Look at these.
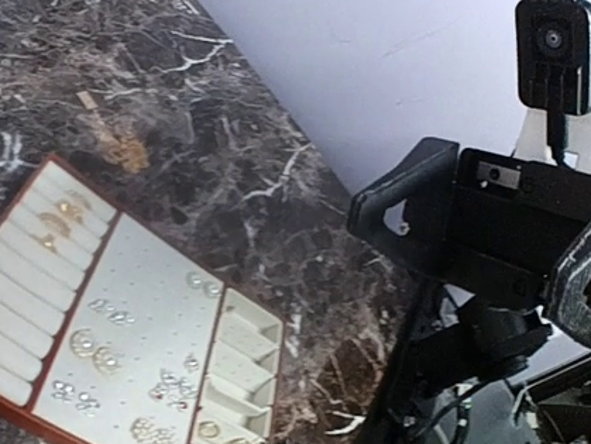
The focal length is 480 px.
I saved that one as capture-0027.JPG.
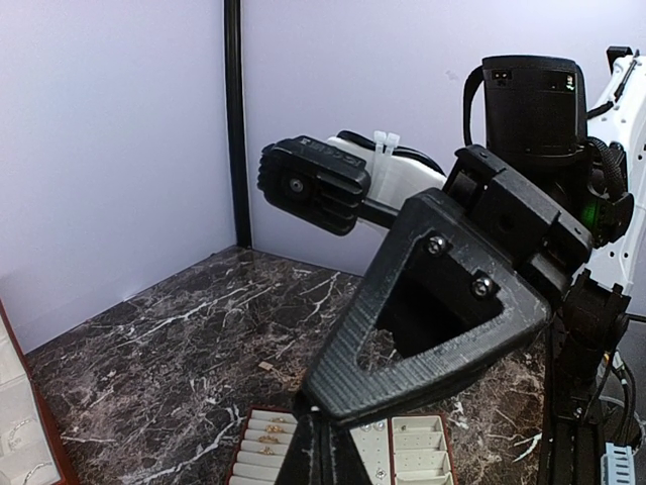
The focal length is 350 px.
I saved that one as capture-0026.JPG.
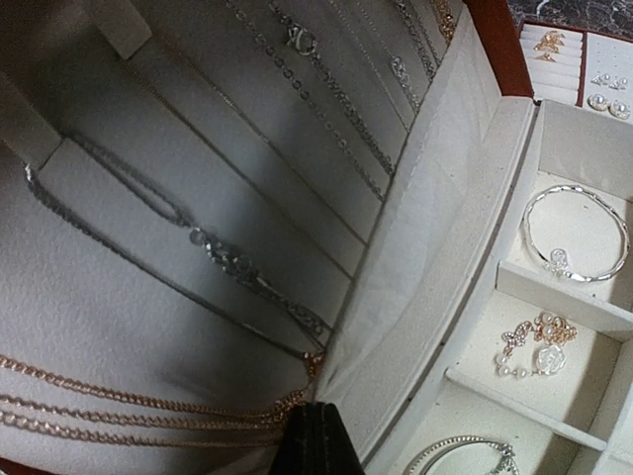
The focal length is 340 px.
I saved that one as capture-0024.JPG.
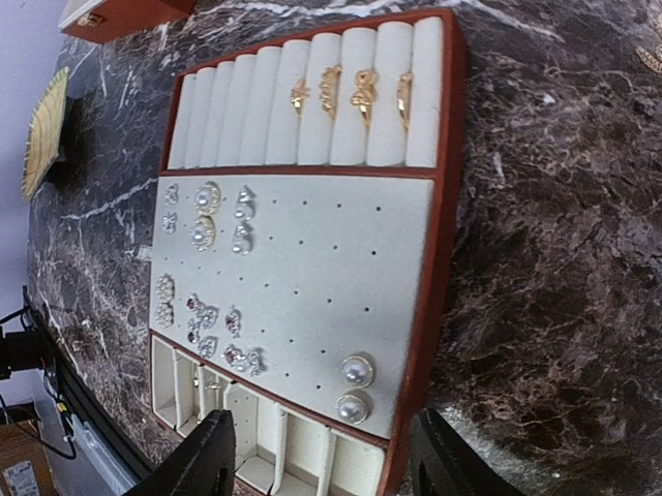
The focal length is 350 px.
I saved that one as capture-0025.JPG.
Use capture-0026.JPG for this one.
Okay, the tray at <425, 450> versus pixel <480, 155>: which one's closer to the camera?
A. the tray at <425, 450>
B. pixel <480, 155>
B. pixel <480, 155>
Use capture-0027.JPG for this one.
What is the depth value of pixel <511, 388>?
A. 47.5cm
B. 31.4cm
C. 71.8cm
C. 71.8cm
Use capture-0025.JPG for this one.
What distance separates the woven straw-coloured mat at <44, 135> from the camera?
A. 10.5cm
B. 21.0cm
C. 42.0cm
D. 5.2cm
C. 42.0cm
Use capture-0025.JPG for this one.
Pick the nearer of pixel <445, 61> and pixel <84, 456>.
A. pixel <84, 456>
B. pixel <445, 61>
B. pixel <445, 61>
